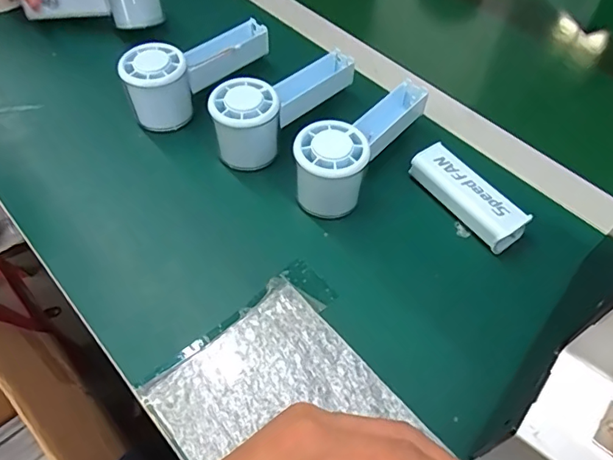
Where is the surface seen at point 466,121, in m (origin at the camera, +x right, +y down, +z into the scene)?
(0.148, -0.100, 0.453)

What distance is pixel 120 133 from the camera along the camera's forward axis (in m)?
0.459

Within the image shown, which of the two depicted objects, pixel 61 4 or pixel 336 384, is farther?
pixel 61 4

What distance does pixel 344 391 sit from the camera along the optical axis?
31.8 cm

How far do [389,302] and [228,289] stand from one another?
17.0 centimetres

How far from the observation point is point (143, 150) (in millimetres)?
467

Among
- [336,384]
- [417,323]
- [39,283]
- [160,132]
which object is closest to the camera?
[336,384]

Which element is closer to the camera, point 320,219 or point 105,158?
point 320,219

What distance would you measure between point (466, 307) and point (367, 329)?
0.267 feet

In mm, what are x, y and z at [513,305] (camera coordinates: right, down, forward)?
(164, 60, 386)

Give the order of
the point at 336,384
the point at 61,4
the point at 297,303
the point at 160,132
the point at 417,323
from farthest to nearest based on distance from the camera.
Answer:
the point at 61,4, the point at 160,132, the point at 417,323, the point at 297,303, the point at 336,384

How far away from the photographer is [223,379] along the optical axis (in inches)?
12.56

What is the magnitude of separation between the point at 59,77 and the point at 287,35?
23.4 cm

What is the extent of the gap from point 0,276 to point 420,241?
3.758 feet

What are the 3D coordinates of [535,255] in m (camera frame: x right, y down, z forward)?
(0.182, 0.021, 0.387)

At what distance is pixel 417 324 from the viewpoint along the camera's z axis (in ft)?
1.313

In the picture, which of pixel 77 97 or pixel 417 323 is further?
pixel 77 97

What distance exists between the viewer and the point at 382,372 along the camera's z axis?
1.309ft

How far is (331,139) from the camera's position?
0.376 metres

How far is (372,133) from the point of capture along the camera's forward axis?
426 mm

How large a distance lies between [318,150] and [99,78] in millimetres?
243

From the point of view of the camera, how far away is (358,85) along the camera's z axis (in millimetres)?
483

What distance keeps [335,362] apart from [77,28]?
459 mm
